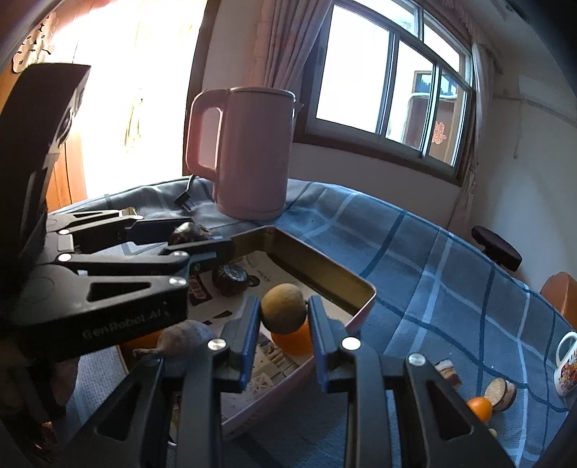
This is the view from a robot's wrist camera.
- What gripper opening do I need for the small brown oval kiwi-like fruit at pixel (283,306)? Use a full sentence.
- The span of the small brown oval kiwi-like fruit at pixel (283,306) from edge to edge is 2.3 centimeters.
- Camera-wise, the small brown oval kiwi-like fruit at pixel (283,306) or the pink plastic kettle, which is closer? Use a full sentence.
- Comparing the small brown oval kiwi-like fruit at pixel (283,306) with the pink plastic kettle, the nearer to the camera is the small brown oval kiwi-like fruit.
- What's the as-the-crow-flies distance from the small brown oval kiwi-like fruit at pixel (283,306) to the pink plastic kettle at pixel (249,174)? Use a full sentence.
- The vector from the small brown oval kiwi-like fruit at pixel (283,306) to the pink plastic kettle at pixel (249,174) has a length of 28.8 centimeters.
